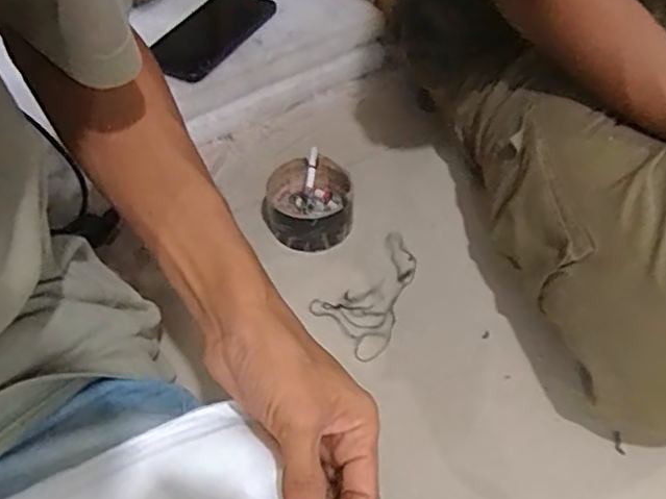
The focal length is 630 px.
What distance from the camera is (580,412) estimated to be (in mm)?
492

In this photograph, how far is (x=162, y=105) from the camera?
1.261 feet

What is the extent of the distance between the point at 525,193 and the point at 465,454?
208 mm

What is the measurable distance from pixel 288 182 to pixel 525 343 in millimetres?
276

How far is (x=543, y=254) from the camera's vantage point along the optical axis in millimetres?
480

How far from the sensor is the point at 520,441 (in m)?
0.481

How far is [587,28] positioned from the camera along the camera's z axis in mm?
498

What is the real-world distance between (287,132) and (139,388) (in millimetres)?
394

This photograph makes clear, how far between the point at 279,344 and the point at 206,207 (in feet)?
0.307

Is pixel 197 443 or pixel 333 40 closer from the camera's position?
pixel 197 443

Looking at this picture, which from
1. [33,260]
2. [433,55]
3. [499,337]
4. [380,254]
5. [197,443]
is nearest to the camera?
[33,260]

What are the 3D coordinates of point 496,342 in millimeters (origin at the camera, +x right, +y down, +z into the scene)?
(139, 79, 537)

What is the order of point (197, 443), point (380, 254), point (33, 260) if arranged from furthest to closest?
point (380, 254)
point (197, 443)
point (33, 260)

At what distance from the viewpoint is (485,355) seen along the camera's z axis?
1.737ft

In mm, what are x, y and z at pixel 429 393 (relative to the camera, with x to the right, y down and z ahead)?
(78, 116, 507)

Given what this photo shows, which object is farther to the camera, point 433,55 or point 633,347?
point 433,55

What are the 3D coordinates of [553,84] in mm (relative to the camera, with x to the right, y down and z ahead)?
(189, -141, 550)

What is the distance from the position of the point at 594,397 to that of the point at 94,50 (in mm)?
382

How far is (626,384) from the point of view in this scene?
16.67 inches

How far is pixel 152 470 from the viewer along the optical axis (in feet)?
1.143

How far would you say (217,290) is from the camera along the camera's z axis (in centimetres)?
34.0

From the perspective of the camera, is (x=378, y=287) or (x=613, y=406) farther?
(x=378, y=287)

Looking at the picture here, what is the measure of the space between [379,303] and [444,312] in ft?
0.189
